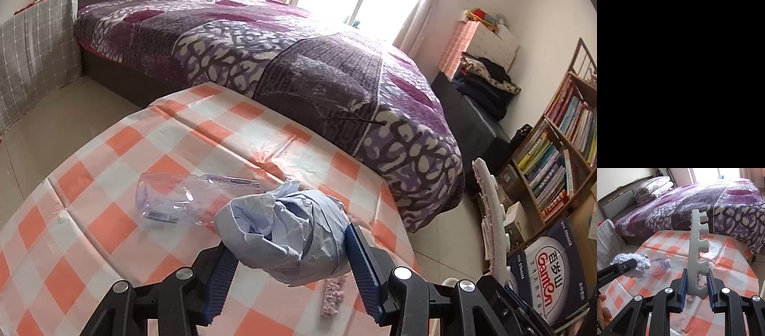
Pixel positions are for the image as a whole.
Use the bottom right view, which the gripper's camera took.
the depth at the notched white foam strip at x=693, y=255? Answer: Estimated at 11.4 cm.
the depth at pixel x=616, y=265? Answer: Estimated at 12.9 cm.
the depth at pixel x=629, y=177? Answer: Estimated at 154.1 cm.
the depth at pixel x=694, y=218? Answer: Estimated at 14.4 cm.
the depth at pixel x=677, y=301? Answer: Estimated at 7.2 cm.
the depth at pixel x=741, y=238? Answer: Estimated at 40.2 cm.
